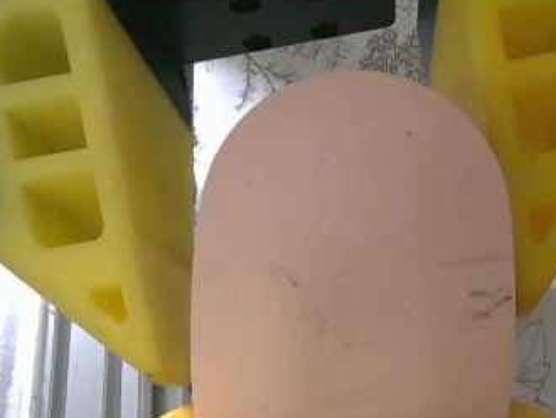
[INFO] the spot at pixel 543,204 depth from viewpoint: 88 mm.
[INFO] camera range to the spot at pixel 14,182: 95 mm.
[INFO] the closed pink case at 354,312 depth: 79 mm.
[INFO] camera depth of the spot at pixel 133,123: 103 mm.
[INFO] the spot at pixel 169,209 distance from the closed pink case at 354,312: 42 mm.
